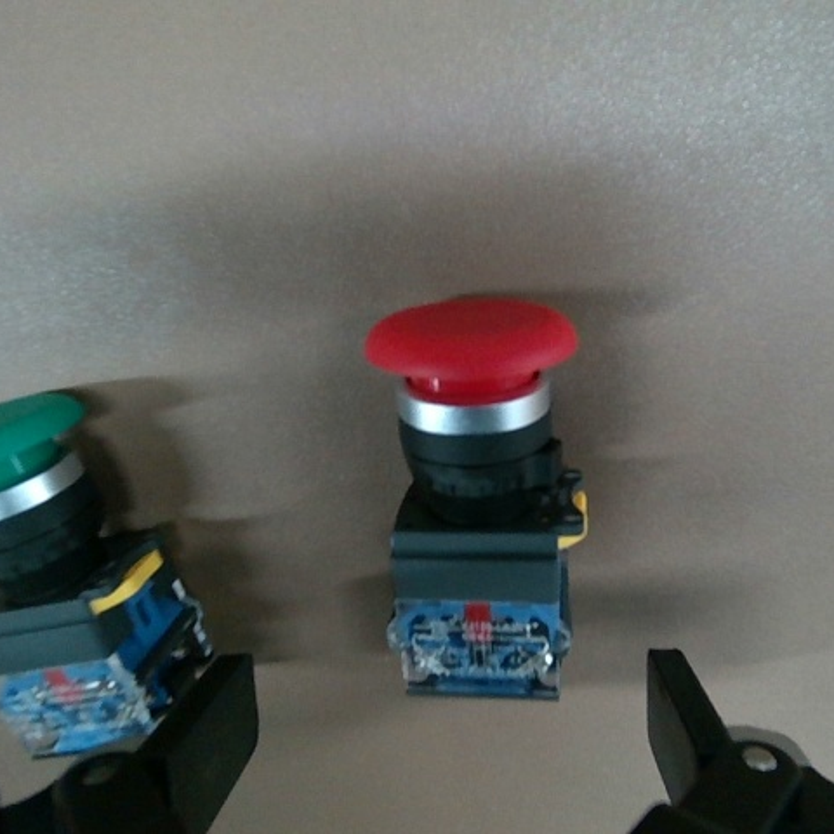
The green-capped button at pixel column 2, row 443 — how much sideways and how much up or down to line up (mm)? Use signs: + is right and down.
(-89, -58)
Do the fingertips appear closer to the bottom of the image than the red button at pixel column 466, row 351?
yes
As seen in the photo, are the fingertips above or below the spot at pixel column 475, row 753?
above
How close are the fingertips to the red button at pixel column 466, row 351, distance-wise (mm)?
84
